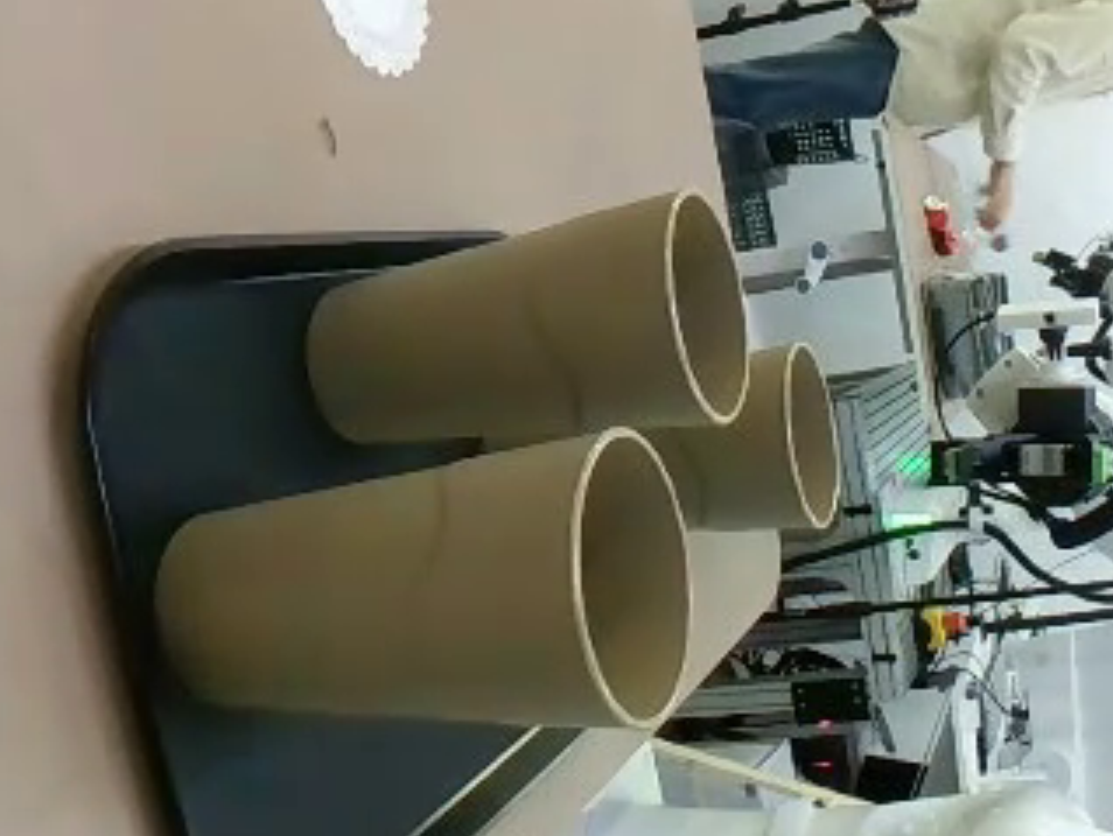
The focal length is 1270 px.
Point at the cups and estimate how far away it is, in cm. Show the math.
Location: (456, 344)
Edges: (304, 348), (743, 304)
Size in the image = √((743 - 304)² + (348 - 304)²) = 441 px
Real size ≈ 16.9 cm
Distance = focal length × real size / size in the image = 1270 × 16.9 / 441 = 48.7 cm
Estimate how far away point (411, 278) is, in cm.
45.7
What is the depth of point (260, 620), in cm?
35.6
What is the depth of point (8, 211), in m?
0.332
